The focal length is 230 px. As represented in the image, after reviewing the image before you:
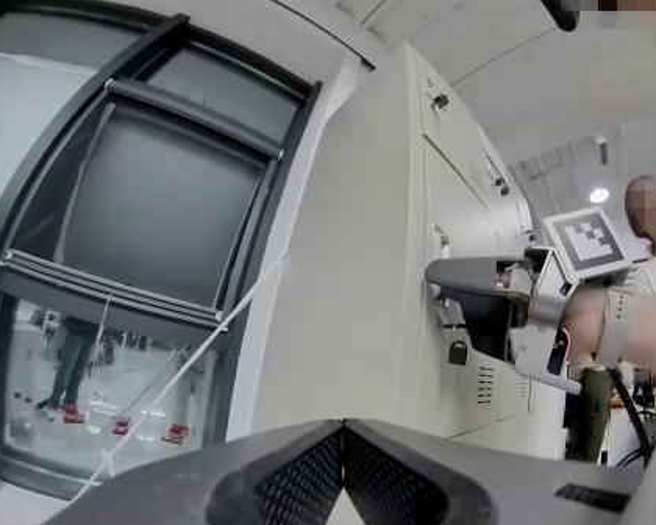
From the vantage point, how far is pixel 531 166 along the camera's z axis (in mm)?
3711

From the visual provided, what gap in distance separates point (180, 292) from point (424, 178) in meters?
0.875

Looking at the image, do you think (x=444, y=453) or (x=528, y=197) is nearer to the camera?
(x=444, y=453)

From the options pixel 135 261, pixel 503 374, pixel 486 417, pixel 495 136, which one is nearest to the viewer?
pixel 486 417

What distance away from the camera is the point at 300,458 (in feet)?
0.222

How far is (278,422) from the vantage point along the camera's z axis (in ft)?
1.188

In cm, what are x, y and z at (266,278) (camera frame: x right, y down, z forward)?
(-15.7, 4.0, 59.3)

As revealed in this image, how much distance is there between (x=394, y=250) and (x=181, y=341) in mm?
740

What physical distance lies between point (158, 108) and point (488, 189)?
126.8 centimetres

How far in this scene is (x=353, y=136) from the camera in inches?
21.29

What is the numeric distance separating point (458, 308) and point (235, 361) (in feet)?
2.342

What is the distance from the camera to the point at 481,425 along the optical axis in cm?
28.5

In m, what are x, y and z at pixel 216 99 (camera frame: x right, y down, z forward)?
(-0.619, -0.924, 1.155)

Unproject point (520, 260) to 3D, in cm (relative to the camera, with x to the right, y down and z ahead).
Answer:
(17.8, -0.8, 18.2)

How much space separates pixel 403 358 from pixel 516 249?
60.8 cm

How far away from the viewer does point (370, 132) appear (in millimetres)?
467

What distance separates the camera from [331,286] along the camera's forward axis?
0.372m

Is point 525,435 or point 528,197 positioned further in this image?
point 528,197

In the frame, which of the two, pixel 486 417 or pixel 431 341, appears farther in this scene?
pixel 486 417

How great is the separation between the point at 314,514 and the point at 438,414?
0.739 feet

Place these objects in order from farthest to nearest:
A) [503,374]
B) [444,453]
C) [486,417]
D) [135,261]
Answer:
1. [135,261]
2. [503,374]
3. [486,417]
4. [444,453]

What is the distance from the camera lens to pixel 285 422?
344mm

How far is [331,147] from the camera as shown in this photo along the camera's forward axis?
0.650 metres
